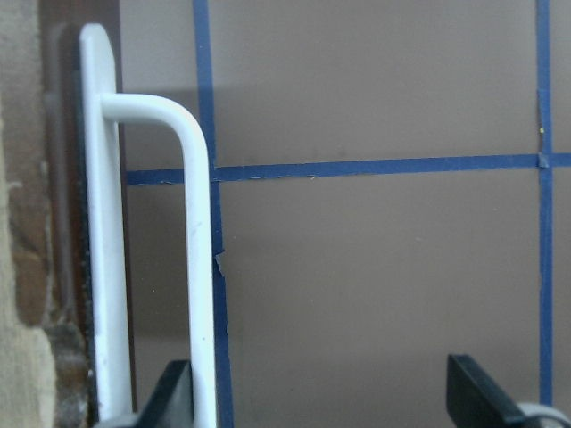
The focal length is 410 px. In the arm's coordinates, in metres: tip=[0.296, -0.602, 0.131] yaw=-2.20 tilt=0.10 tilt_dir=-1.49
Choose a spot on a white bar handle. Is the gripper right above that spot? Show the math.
White bar handle: pixel (108, 107)
Where the gripper would land: (290, 293)
Offset right in the picture: about -0.072 m
Offset up in the picture: about 0.097 m
Picture right, in the arm's axes = (cos(yaw), sin(yaw)) = (cos(-2.20), sin(-2.20)) = (-0.589, -0.808)
Picture up, in the arm's axes = (-sin(yaw), cos(yaw)) = (0.808, -0.589)
Move = offset right * picture right + offset up * picture up = -0.072 * (-0.589, -0.808) + 0.097 * (0.808, -0.589) = (0.121, 0.001) m
Goal = tip + move = (0.296, -0.602) + (0.121, 0.001) = (0.417, -0.601) m
Length of the move = sqrt(0.121^2 + 0.001^2) = 0.121 m
Lined up (within 0.02 m)? 0.121 >= 0.02, so no
